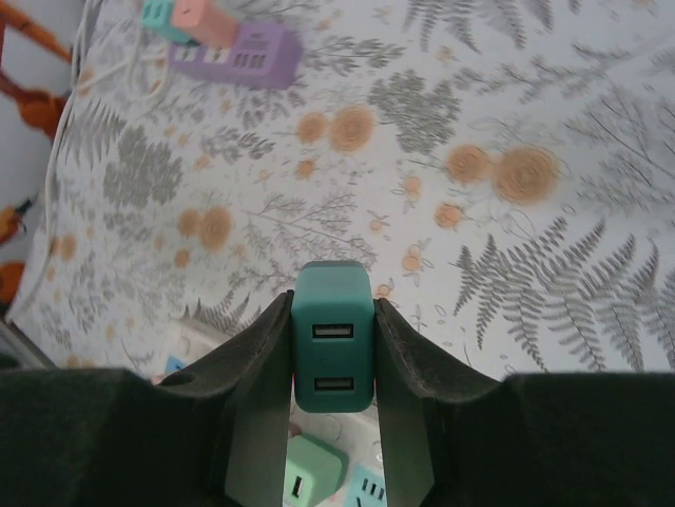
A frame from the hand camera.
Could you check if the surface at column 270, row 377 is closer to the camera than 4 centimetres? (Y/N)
N

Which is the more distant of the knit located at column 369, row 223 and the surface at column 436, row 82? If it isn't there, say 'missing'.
missing

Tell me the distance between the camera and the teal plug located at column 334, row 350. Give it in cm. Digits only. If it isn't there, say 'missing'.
12.5

